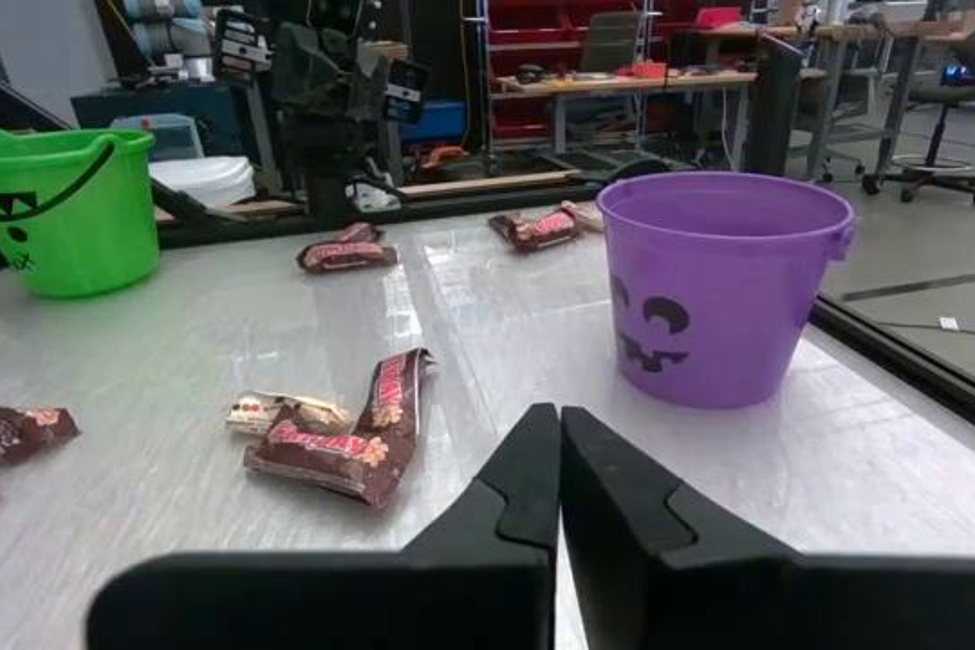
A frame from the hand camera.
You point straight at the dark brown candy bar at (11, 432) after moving 29.6 centimeters to the left and 11.8 centimeters down.
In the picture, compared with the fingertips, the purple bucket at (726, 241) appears higher.
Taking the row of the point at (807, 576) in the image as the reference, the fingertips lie above it.
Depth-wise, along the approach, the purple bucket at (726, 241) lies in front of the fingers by 19.6 centimeters.
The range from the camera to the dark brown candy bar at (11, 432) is 33.4 centimeters.
